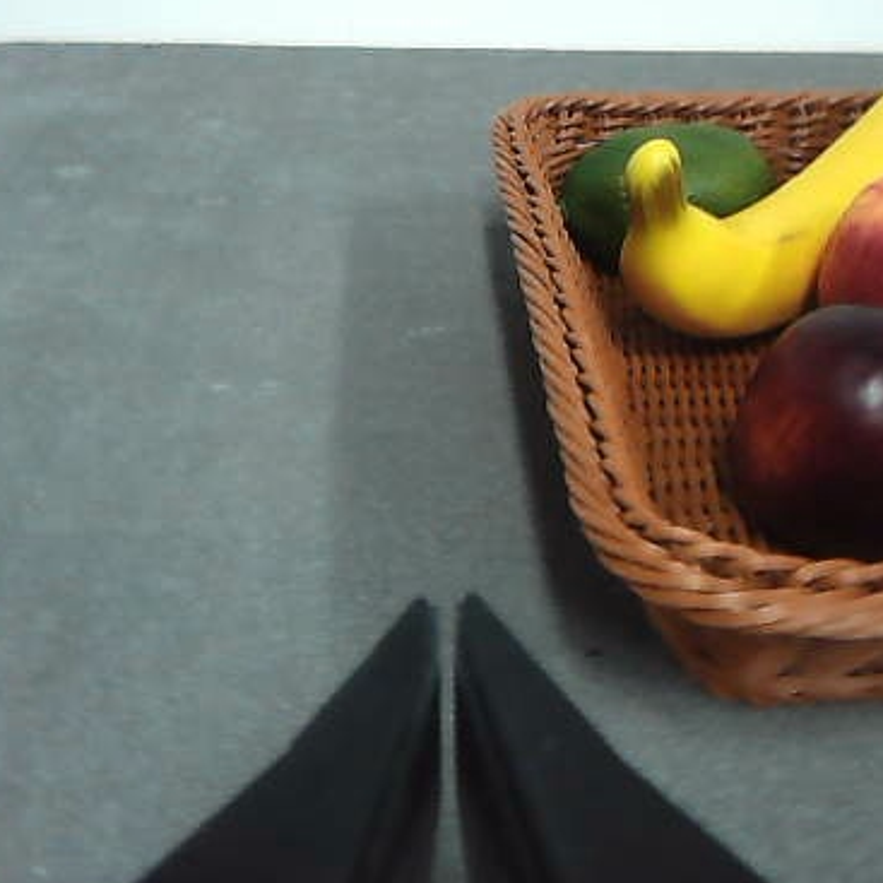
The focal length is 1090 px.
Q: Someone says the green fruit near 720,167 is nearer to the camera than the plum. Are they right?
A: no
Q: Is a rightward sweep from the image centre the one that risks meeting the banana?
A: yes
Q: A hand reaching in from which edge of the photo is more likely to knock the brown wicker basket near 816,595, left or right?
A: right
Q: For which would a laser rangefinder at the camera measure a shorter light flight time: the plum or the banana?
A: the plum
